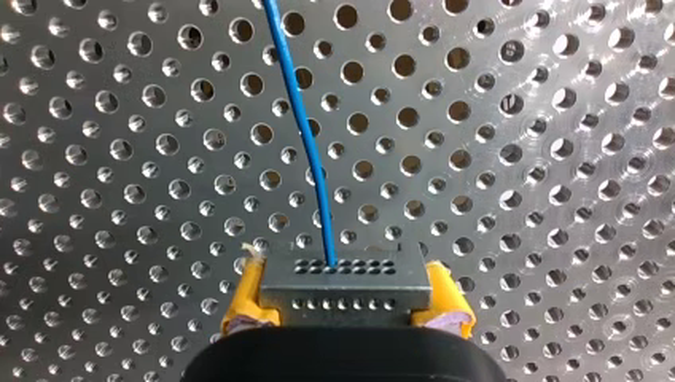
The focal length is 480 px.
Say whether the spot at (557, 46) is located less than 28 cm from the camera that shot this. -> Yes.
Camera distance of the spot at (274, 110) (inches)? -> ~7.7 in.
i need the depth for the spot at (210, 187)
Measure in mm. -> ~207 mm.
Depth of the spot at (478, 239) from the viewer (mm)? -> ~211 mm.
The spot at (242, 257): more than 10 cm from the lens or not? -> Yes.
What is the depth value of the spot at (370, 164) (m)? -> ~0.207 m.
